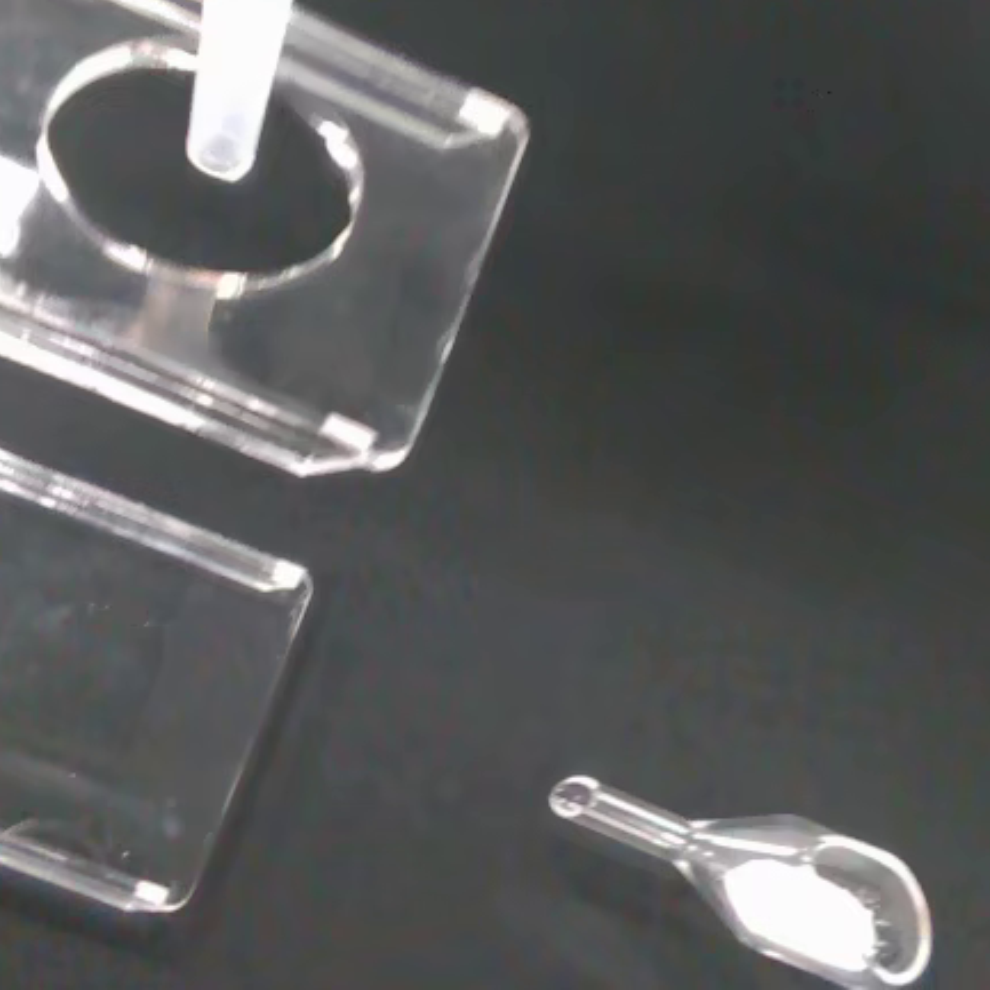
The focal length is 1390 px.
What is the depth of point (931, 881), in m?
0.399
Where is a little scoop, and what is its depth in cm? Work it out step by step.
Position in the image: (821, 899)
Edges: (551, 792), (931, 946)
Apparent size = √((931 − 551)² + (946 − 792)²) = 410 px
Actual size ≈ 10.7 cm
Distance = focal length × actual size ÷ apparent size = 1390 × 10.7 ÷ 410 = 36.3 cm
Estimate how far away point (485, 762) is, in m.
0.373
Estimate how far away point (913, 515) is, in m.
0.472
